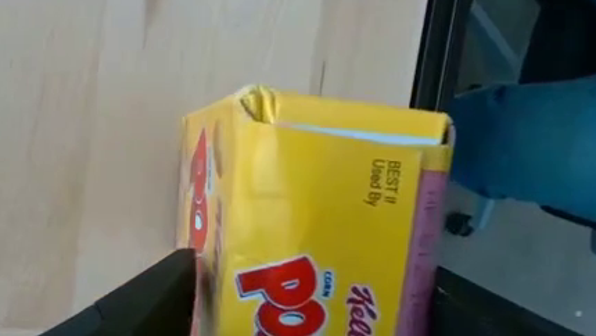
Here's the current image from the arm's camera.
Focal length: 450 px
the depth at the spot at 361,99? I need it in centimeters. about 21.4 centimeters
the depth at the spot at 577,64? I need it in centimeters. about 63.6 centimeters
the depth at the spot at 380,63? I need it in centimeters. about 21.5 centimeters
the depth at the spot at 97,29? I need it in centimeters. about 17.4 centimeters
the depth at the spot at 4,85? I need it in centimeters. about 16.4 centimeters
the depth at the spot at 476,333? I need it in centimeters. about 7.2 centimeters
